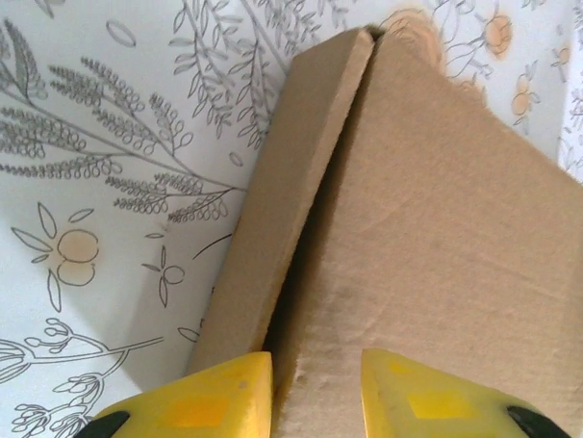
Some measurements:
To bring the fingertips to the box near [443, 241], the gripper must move 4 cm to the right, 2 cm up and 3 cm forward.
